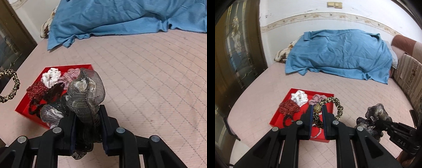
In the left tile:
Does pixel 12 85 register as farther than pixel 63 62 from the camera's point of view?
Yes

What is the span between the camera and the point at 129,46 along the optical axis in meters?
0.425

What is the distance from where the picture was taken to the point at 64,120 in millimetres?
87

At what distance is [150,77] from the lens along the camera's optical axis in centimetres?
30.7

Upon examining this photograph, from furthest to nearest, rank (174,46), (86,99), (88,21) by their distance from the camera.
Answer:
1. (88,21)
2. (174,46)
3. (86,99)

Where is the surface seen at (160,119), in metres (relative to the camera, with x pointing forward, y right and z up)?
(0.225, 0.126, -0.077)

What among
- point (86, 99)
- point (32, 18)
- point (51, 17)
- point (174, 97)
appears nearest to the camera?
point (86, 99)

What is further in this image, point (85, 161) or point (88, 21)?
point (88, 21)

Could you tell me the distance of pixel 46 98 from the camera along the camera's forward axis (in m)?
0.323

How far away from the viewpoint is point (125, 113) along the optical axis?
10.36 inches

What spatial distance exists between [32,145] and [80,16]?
0.639 metres

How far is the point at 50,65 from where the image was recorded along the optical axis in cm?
53.0

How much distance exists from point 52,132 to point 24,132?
34.6 centimetres

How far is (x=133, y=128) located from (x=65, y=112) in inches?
6.73

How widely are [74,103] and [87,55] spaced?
41.3 cm

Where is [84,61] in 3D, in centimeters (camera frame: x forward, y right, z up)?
(45.8, -7.7, 9.1)

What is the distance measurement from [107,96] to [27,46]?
4.081 ft

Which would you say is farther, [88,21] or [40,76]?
[88,21]

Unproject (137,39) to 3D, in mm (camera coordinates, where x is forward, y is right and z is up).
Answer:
(442, 146, 182)

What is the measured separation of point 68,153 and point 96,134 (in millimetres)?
38

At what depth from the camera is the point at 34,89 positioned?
37.6 centimetres

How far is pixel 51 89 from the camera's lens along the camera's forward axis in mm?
331

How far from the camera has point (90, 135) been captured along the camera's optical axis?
0.096 metres
